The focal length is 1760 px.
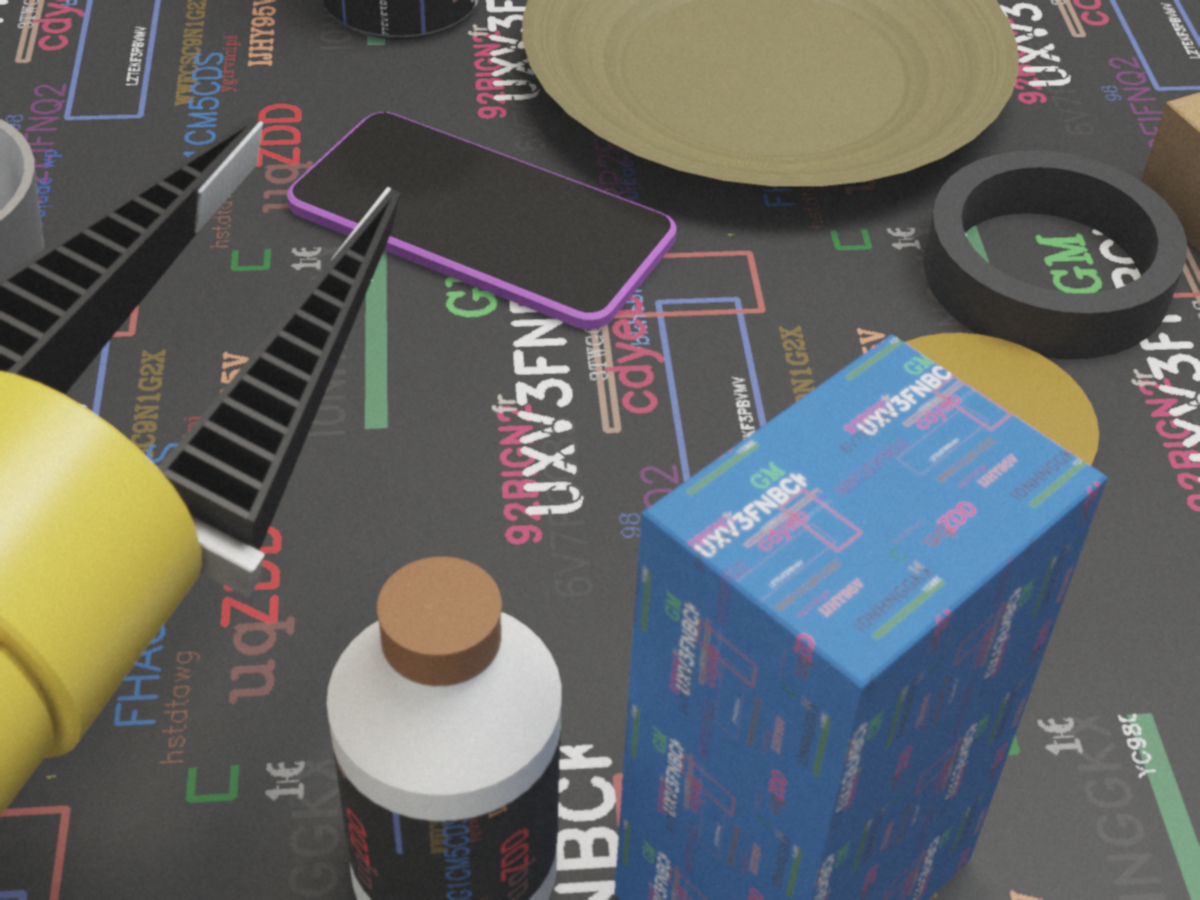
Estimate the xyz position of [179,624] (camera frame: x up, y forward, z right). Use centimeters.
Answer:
(-5.7, 57.0, -13.6)

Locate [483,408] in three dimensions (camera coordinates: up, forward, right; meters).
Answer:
(0.015, 0.641, -0.043)

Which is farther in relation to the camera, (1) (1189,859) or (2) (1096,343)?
(2) (1096,343)

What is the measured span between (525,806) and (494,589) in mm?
63

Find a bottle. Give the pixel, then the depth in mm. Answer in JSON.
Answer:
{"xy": [447, 743], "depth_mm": 430}

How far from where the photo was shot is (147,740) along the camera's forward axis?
0.540m

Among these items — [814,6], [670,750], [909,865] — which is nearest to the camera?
[670,750]

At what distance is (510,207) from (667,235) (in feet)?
0.212

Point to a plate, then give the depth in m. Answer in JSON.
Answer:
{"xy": [777, 81], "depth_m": 0.779}

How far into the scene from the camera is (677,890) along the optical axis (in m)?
0.473

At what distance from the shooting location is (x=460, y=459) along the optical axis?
0.623 metres

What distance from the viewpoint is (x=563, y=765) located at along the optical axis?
53.8cm

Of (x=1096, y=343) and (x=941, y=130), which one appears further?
(x=941, y=130)

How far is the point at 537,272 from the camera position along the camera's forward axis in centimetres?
68.1

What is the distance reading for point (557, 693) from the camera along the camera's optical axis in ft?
1.483

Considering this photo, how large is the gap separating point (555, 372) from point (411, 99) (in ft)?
0.593

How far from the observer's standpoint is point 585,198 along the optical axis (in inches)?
28.04

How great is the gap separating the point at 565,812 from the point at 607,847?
0.017 meters

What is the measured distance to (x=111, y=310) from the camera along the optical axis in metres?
0.455
